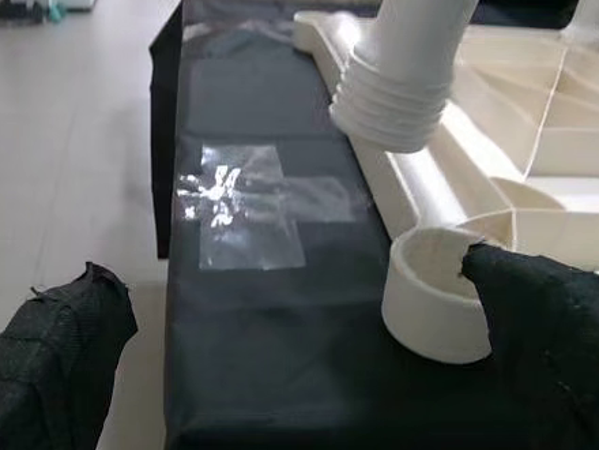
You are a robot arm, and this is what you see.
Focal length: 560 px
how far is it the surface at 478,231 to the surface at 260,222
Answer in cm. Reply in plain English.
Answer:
distance from the surface at 478,231 to the surface at 260,222 is roughly 11.6 centimeters
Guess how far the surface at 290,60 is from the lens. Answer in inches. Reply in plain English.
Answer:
From where the picture was taken, the surface at 290,60 is about 23.6 inches away.
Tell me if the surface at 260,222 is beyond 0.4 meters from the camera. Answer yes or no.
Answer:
no
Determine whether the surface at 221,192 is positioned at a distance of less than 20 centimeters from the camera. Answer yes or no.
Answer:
no
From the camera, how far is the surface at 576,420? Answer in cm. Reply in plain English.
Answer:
The z-distance from the camera to the surface at 576,420 is 7.4 centimeters.
